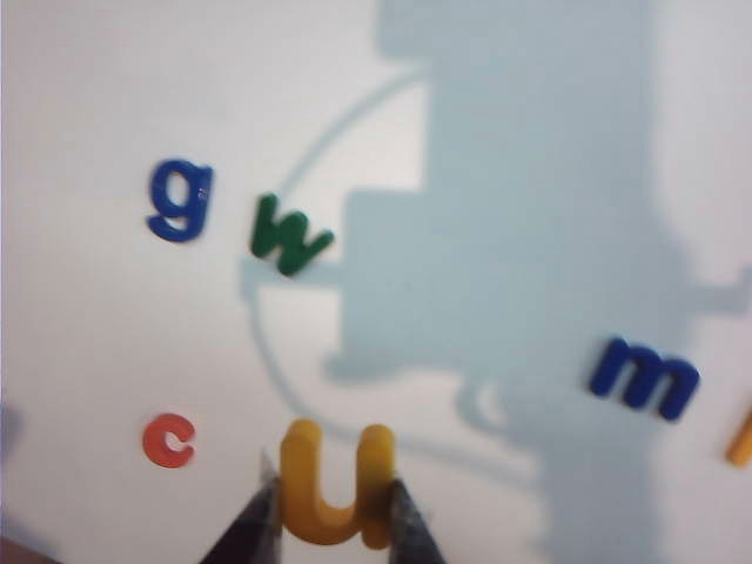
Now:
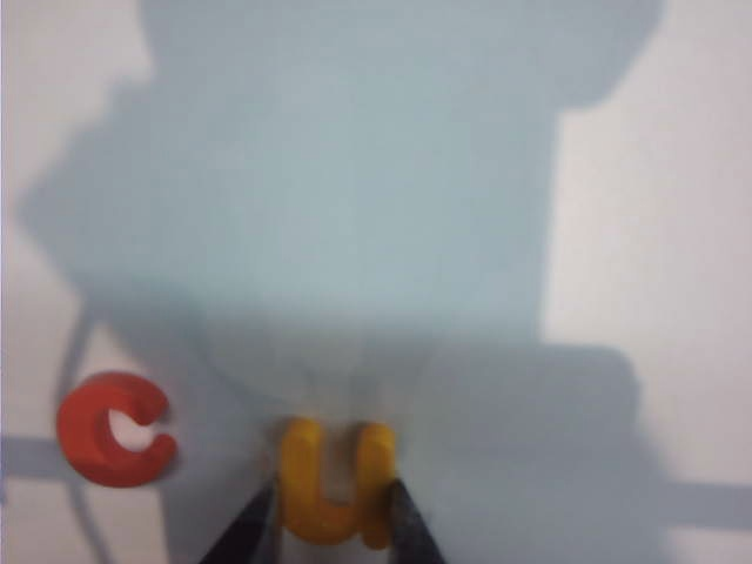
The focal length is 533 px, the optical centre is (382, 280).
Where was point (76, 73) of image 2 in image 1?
[194, 294]
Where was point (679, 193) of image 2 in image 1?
[427, 402]
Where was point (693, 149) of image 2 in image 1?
[434, 387]
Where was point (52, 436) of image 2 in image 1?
[139, 435]
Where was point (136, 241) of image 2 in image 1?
[201, 363]
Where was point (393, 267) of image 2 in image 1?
[308, 401]
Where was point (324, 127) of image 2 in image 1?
[290, 340]
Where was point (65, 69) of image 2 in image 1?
[189, 291]
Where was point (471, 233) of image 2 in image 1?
[343, 396]
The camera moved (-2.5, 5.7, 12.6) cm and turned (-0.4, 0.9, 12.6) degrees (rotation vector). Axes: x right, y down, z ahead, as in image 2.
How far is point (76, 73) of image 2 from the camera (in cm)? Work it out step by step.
Same point in image 1: (194, 294)
Lens distortion: small
With the camera's turn undone = (194, 294) rotated by (0.4, -0.9, -12.6) degrees = (192, 332)
Disparity in y = 332 - 73 = 259 px
Pixels from centre = 332 - 280 = 52 px
Depth = (focal length * move down - pixels from centre * move ahead) / disparity = (533 * 5.7 - 52 * 12.6) / 259 = (3038.1 - 655.2) / 259 = 2382.9 / 259 = 9.2 cm
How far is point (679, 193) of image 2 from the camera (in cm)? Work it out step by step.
Same point in image 1: (427, 402)
Lens distortion: small
With the camera's turn undone = (427, 402) rotated by (0.4, -0.9, -12.6) degrees = (444, 386)
Disparity in x = 444 - 679 = -235 px
Pixels from centre = 444 - 382 = 62 px
Depth = (focal length * move right - pixels from centre * move ahead) / disparity = (533 * (-2.5) - 62 * 12.6) / (-235) = (-1332.5 - 781.2) / (-235) = -2113.7 / (-235) = 9.0 cm
